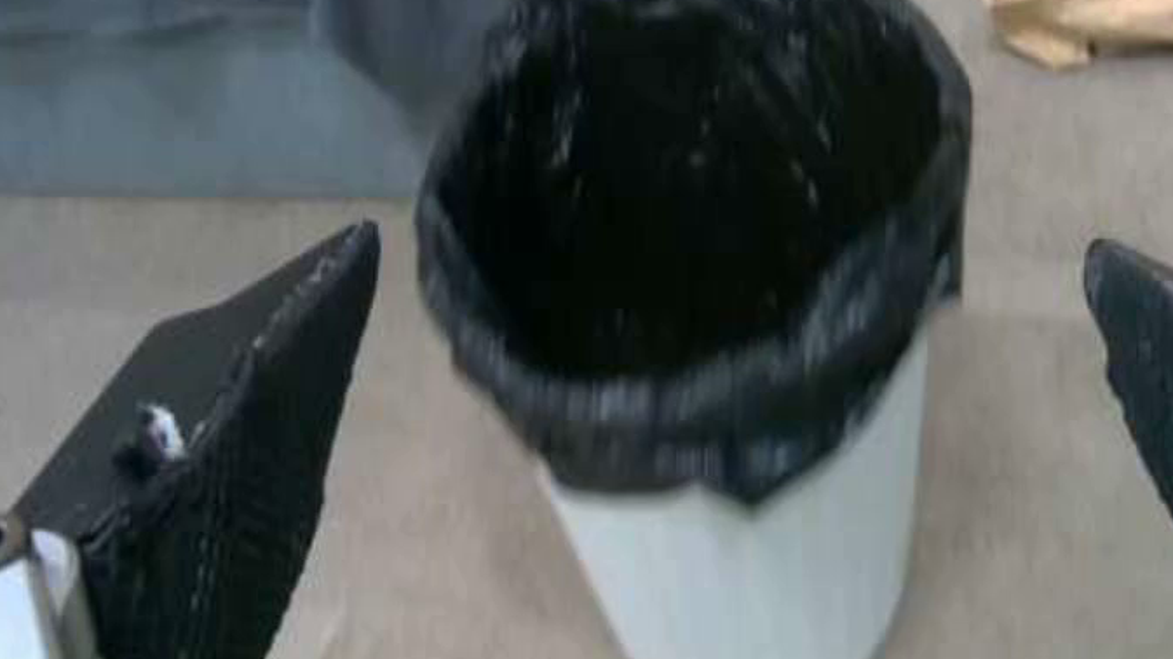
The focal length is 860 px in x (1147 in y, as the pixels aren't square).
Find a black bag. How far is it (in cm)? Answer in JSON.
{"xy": [689, 217], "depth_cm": 53.5}
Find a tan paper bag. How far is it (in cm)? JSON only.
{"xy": [1067, 7], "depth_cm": 72.6}
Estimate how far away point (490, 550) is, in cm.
59.8
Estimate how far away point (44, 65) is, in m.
0.886
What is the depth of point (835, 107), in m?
0.455
